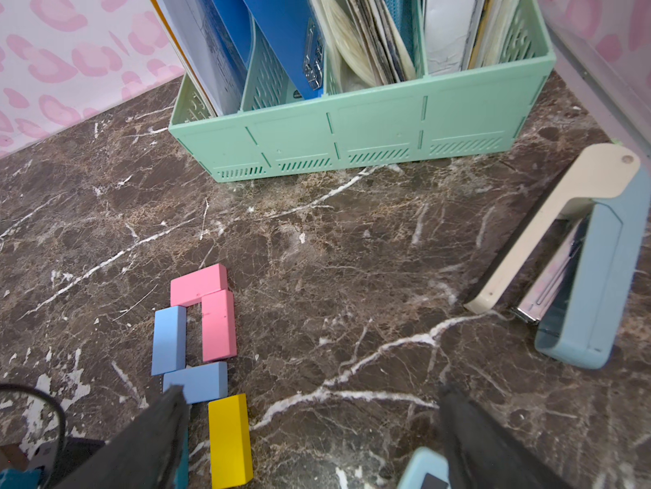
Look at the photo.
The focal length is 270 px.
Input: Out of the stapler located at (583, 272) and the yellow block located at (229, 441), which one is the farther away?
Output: The yellow block, it's more distant.
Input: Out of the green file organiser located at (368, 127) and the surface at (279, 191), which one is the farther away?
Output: The surface at (279, 191), it's more distant.
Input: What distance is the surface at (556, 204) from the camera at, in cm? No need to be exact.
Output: About 21 cm from the camera.
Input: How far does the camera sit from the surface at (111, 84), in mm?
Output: Looks like 478 mm.
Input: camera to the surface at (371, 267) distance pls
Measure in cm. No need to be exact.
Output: About 27 cm from the camera.
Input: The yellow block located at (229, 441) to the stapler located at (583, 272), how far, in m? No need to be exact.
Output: About 0.29 m.
